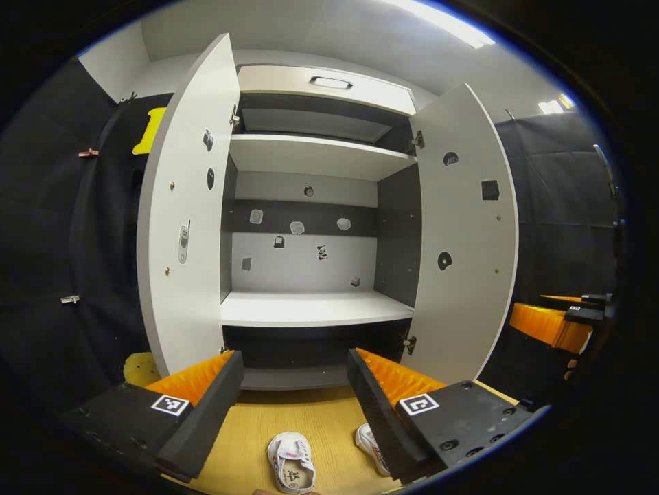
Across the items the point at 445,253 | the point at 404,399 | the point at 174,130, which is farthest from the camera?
the point at 445,253

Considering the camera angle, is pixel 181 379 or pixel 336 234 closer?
pixel 181 379

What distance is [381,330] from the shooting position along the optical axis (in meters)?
0.64

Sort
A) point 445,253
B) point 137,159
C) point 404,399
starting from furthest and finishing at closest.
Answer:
point 137,159 → point 445,253 → point 404,399

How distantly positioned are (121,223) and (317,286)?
31.68 inches

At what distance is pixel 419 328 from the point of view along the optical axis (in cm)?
45.4

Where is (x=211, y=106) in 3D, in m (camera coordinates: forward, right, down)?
(0.241, -0.173, -0.257)

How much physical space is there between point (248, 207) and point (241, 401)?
0.67 m

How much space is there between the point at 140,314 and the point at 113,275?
0.21 metres

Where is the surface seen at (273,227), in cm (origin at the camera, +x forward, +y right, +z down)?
(67.7, -17.7, -7.1)

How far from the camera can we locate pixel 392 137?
610mm

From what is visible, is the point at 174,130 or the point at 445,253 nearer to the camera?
the point at 174,130

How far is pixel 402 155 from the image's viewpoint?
1.687ft

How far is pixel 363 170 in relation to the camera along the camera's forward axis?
0.65 metres

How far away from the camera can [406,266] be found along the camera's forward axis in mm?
562

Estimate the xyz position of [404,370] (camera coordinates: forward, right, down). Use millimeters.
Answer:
(108, 49, 83)

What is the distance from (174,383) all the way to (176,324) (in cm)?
14.3

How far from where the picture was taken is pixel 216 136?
30.4 cm

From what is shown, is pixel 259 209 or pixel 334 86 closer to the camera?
pixel 334 86

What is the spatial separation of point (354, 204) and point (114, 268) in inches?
37.66

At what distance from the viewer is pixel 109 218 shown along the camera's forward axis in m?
0.52

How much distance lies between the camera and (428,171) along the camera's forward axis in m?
0.46

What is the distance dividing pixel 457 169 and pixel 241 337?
771 mm
